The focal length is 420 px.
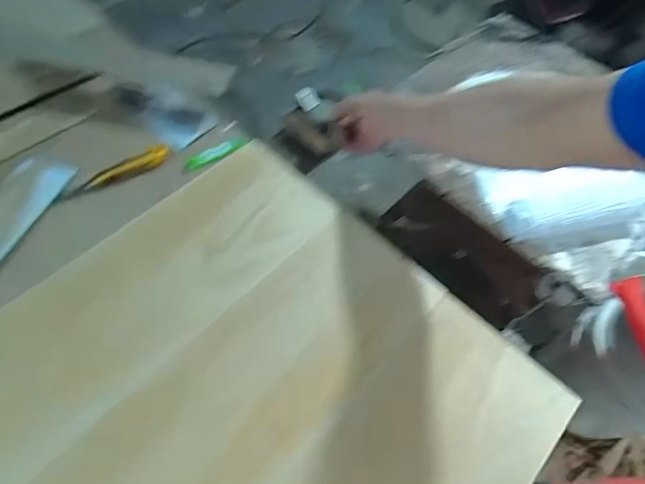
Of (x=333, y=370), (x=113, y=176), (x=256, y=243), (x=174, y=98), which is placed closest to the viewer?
(x=333, y=370)

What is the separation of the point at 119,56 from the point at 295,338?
21.52 inches

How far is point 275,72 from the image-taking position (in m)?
1.58

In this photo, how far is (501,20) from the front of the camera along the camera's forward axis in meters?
0.92

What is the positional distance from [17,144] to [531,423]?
3.003ft

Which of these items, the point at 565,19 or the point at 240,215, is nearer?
the point at 240,215

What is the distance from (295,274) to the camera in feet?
1.88

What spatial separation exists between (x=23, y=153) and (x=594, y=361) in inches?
48.90

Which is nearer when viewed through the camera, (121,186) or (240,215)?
(240,215)

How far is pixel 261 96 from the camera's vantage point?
1.67 m

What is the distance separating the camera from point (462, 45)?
0.90 metres

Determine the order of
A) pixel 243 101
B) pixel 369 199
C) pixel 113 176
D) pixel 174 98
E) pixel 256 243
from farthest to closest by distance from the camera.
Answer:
pixel 243 101 → pixel 369 199 → pixel 174 98 → pixel 113 176 → pixel 256 243

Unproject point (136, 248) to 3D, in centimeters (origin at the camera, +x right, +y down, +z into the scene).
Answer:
(-24.5, 0.8, 54.9)

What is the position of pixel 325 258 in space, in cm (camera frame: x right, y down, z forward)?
(0.5, 2.4, 58.3)

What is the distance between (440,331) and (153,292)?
376 millimetres

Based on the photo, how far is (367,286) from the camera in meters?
0.57

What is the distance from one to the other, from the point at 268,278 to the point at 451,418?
11.51 inches

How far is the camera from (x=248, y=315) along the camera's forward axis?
547mm

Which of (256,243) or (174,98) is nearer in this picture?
(256,243)

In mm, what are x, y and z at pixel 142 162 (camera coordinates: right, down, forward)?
(-286, -126, 662)

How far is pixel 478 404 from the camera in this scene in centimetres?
51.3

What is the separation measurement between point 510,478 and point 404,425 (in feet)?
0.41

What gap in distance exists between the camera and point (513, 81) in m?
0.44
